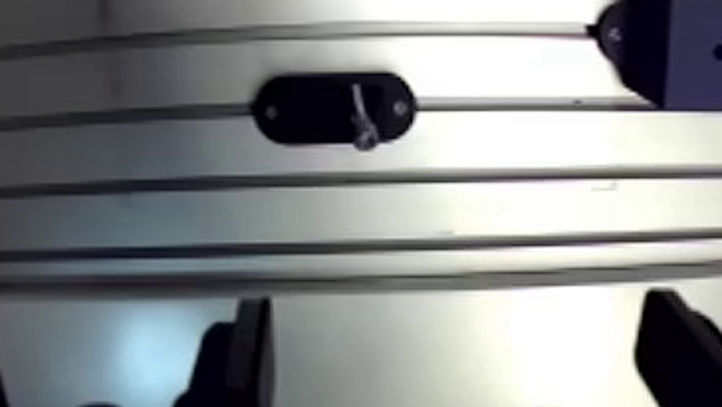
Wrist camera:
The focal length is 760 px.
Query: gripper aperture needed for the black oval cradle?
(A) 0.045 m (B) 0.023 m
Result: (A)
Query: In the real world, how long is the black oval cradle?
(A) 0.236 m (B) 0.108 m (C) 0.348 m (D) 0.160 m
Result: (B)
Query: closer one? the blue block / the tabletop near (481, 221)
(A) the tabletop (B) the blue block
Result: (B)
